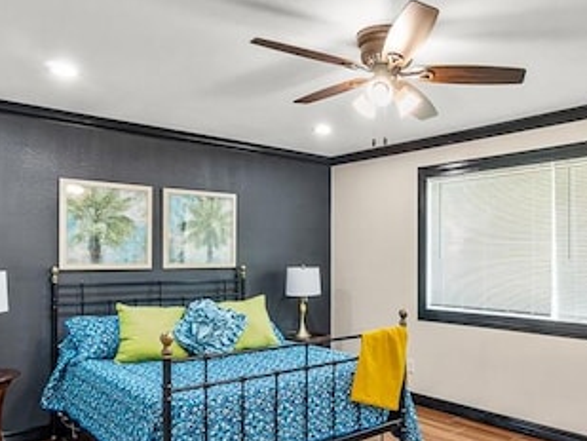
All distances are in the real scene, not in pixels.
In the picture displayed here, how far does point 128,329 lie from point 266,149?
2176 mm

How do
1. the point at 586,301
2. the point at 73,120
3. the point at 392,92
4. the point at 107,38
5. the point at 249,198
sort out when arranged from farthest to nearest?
the point at 249,198
the point at 73,120
the point at 586,301
the point at 107,38
the point at 392,92

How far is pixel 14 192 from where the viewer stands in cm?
432

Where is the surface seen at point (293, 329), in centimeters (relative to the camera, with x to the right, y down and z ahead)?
(3, 109, 557)

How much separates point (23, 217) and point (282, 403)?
240cm

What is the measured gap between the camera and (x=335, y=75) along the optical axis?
3.31 m

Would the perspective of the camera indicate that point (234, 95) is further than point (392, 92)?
Yes

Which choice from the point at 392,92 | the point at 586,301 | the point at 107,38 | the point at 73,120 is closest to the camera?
the point at 392,92

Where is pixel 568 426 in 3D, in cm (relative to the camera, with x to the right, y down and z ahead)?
(194, 146, 361)

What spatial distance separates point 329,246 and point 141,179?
2.04 meters

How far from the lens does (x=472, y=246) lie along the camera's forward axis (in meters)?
4.52

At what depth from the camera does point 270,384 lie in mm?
3120

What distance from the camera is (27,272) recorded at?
432 centimetres

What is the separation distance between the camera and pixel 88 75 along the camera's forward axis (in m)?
3.53

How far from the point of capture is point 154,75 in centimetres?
347

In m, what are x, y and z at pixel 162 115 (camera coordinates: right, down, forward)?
(-0.93, -0.76, 4.44)

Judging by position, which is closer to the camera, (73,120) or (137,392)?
(137,392)

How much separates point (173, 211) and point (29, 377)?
1.59 metres

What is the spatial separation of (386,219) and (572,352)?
2.16m

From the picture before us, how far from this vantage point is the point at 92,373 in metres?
3.67

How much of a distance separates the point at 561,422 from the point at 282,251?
2.98 metres

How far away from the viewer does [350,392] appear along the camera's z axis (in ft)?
11.1

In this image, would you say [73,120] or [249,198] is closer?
[73,120]
